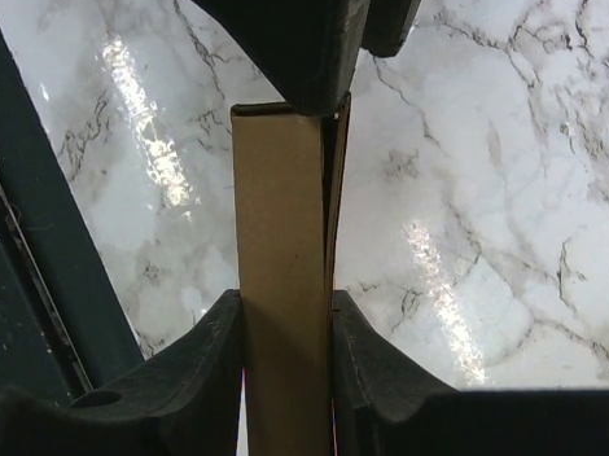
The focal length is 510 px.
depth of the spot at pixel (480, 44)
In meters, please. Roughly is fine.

0.22 m

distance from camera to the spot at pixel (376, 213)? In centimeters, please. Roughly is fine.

23 cm

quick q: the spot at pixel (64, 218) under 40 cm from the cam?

yes

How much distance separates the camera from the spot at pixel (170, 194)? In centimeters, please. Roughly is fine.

23 cm

